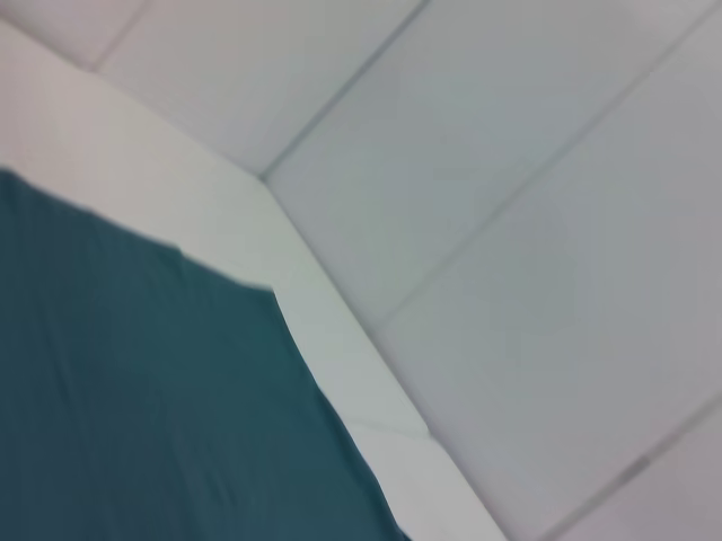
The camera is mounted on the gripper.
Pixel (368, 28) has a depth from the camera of 117.6 centimetres.
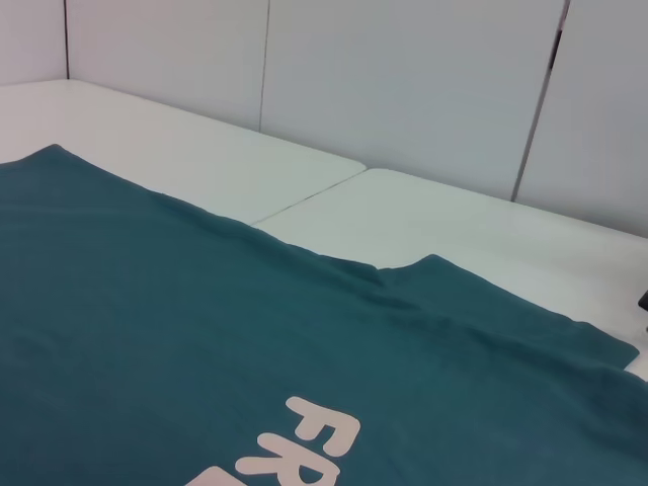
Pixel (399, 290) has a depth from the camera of 50.9 centimetres.
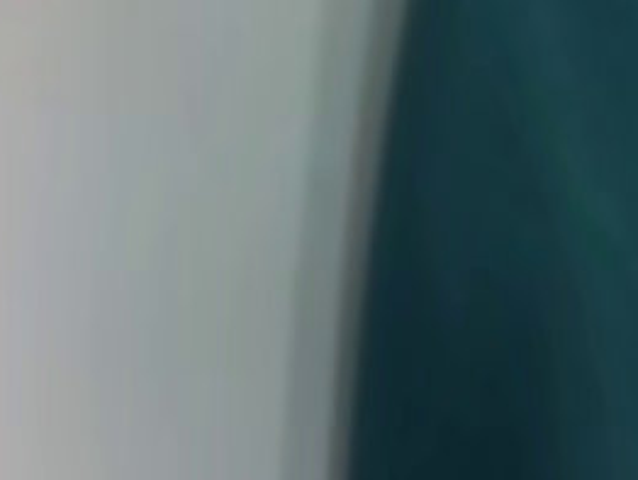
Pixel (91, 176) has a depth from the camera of 20.8 centimetres.
